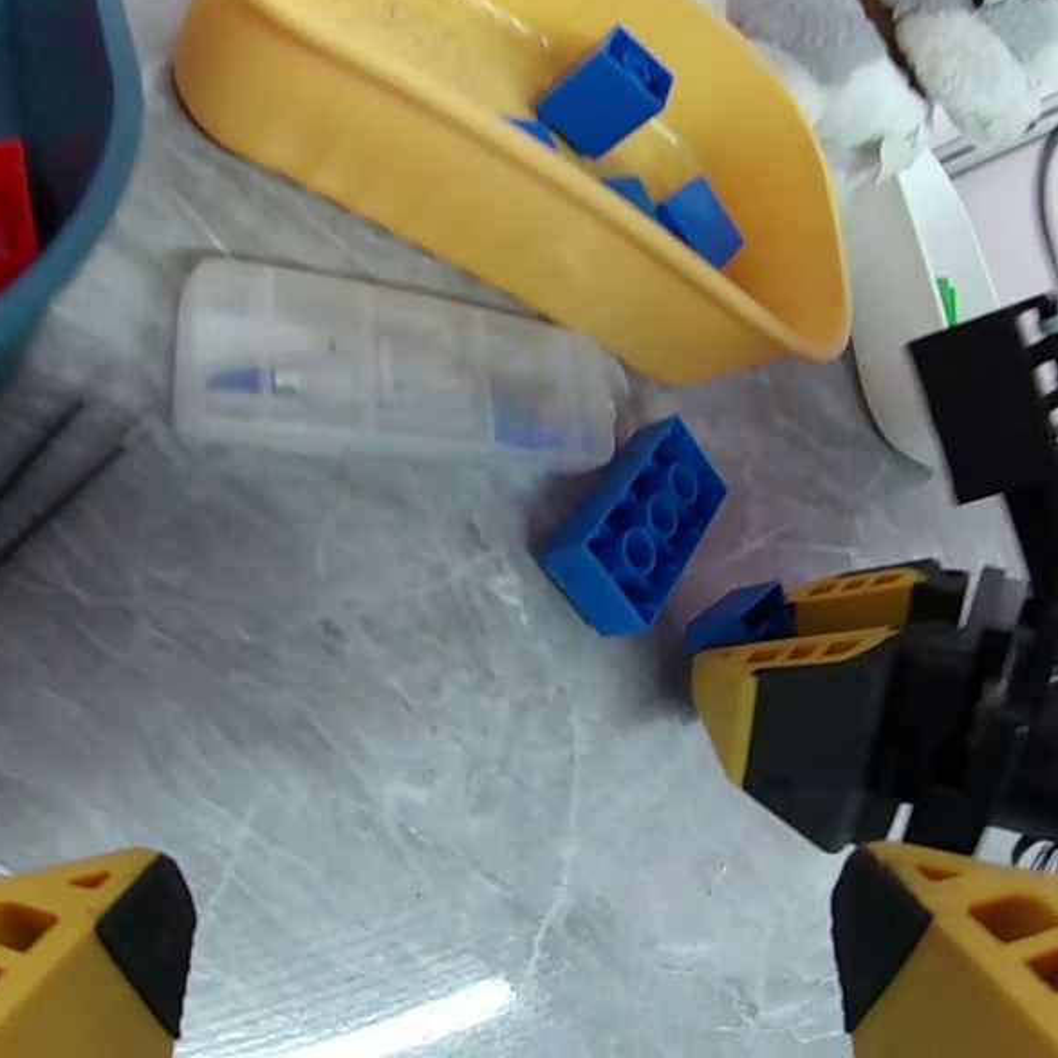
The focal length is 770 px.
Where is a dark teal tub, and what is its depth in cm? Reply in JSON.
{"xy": [38, 60], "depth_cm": 11.9}
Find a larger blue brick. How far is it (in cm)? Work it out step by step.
Pixel: (625, 546)
Edges: (592, 489), (687, 564)
Size in the image = √((687 − 592)² + (564 − 489)²) = 121 px
True size ≈ 3.7 cm
Distance from the camera = focal length × true size ÷ size in the image = 770 × 3.7 ÷ 121 = 23.5 cm
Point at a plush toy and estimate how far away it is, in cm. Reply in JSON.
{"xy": [876, 46], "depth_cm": 25.1}
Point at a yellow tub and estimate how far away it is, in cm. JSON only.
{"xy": [369, 80], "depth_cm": 14.1}
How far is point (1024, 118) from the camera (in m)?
0.25
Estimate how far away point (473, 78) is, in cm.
24.0
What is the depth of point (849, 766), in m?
0.17
